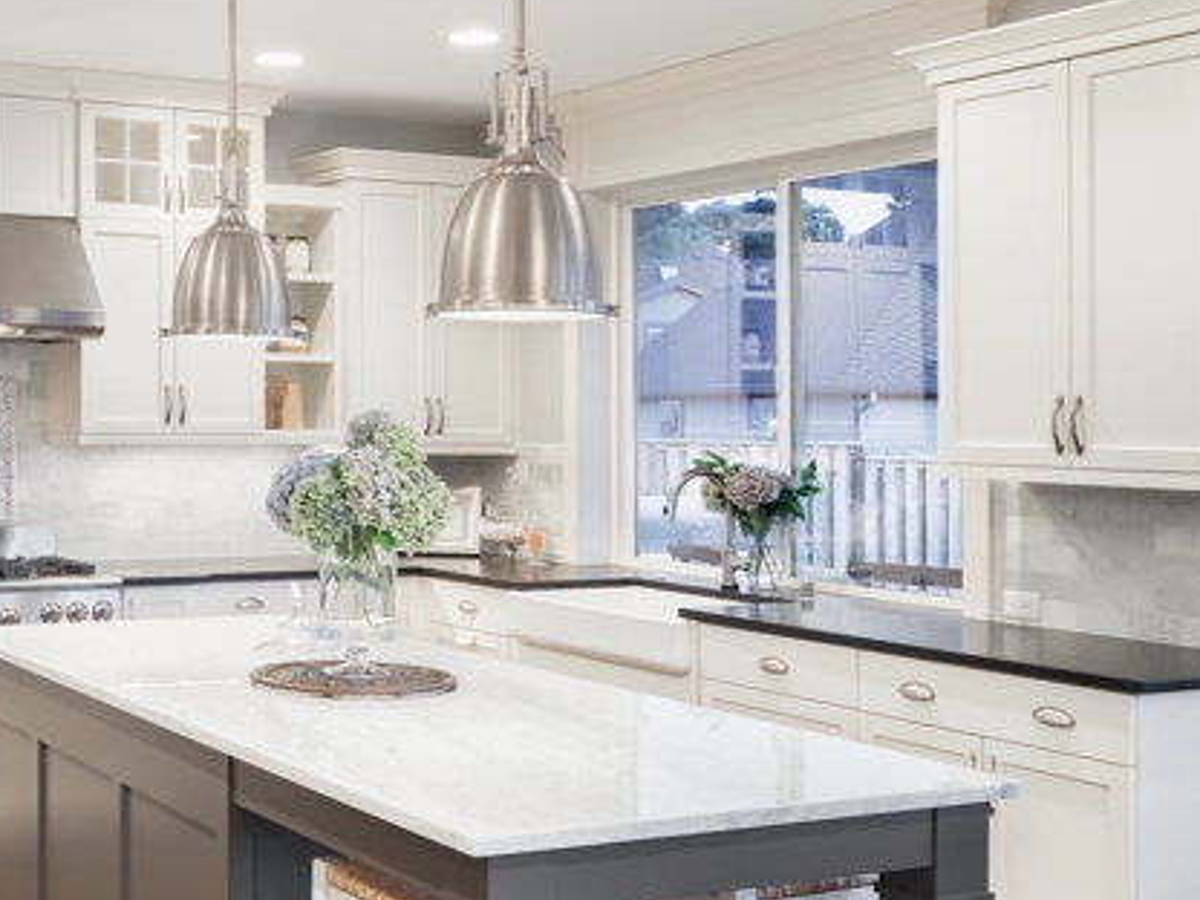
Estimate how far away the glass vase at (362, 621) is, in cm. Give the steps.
Edge pixels: (357, 559), (356, 679)
Physical size ≈ 24.5 cm
Size in the image = √((357 - 356)² + (679 - 559)²) = 120 px
Focal length ≈ 1820 px
Distance from the camera = focal length · physical size / size in the image = 1820 · 24.5 / 120 = 371.6 cm
